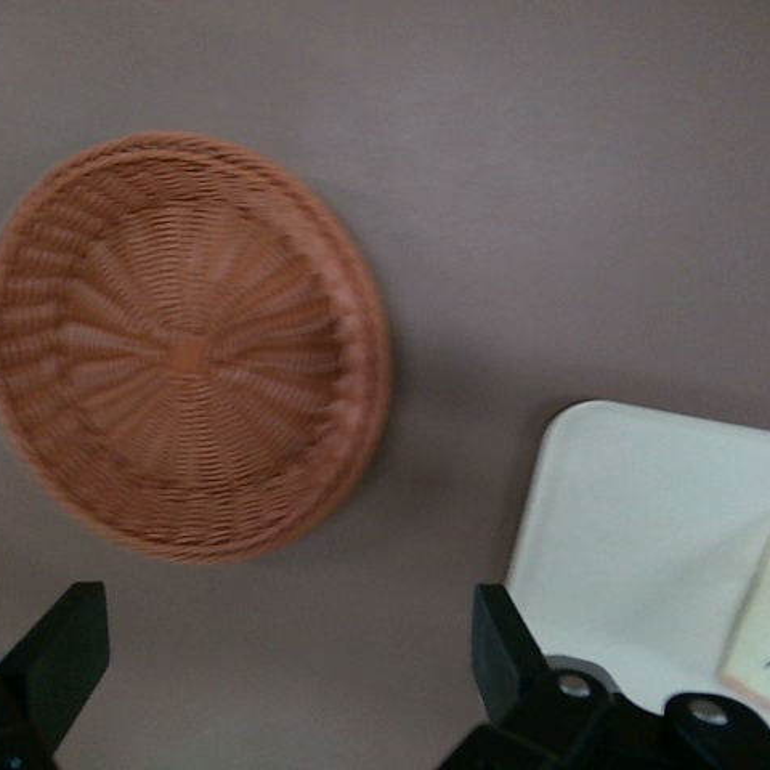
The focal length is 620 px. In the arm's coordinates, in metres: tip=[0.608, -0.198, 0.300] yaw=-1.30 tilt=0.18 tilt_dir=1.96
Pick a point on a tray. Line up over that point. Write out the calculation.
Tray: at (626, 514)
Where the gripper would land: (386, 404)
Error right in the image ≈ 0.167 m
Error up in the image ≈ -0.087 m
Image right, in the arm's axes = (cos(yaw), sin(yaw)) = (cos(-1.30), sin(-1.30)) = (0.267, -0.964)
Image up, in the arm's axes = (-sin(yaw), cos(yaw)) = (0.964, 0.267)
Move = error right * image right + error up * image up = 0.167 * (0.267, -0.964) + (-0.087) * (0.964, 0.267) = (-0.039, -0.184) m
New position = tip + move = (0.608, -0.198) + (-0.039, -0.184) = (0.569, -0.382) m
Distance to move = sqrt((-0.039)^2 + (-0.184)^2) = 0.188 m
Lined up before moving (within 0.02 m)? 0.188 >= 0.02, so no
